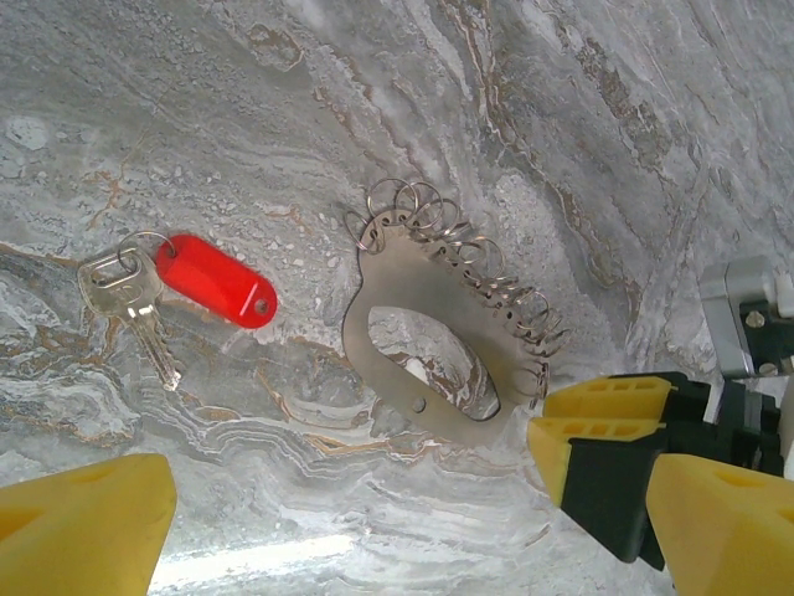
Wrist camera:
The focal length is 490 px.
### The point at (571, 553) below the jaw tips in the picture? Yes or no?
yes

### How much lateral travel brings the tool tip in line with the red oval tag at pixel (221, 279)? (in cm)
left 7.1

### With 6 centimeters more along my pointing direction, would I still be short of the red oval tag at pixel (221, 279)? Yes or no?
yes

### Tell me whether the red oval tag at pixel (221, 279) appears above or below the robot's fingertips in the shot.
above

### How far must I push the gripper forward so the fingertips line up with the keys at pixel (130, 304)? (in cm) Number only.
8.4

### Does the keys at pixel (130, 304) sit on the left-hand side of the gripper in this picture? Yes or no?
yes

